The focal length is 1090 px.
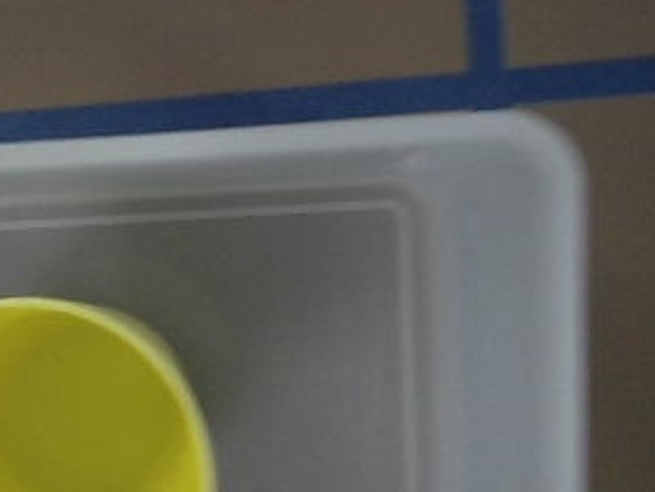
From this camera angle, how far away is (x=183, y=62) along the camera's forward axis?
290 mm

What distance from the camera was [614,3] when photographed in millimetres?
299

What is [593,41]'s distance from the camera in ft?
0.98

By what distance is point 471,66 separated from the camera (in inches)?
11.68

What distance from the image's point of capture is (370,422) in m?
0.30

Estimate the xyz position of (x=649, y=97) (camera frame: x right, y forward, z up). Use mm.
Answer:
(86, 301, 40)

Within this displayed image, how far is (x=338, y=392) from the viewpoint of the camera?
0.30 metres

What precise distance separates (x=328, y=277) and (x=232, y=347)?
3.2cm

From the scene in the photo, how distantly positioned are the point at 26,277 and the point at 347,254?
0.284ft

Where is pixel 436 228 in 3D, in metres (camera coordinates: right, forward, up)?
(0.029, 0.296, 0.005)

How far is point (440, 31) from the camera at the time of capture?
0.30m

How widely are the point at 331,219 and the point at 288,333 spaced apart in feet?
0.11

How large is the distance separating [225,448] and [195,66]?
10.3 centimetres

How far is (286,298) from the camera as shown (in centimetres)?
29.6

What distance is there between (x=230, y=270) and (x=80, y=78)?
0.07 meters

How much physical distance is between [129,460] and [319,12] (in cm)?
13.0

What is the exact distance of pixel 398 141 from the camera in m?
0.20

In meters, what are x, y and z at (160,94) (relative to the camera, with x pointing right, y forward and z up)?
(-0.045, 0.290, 0.041)
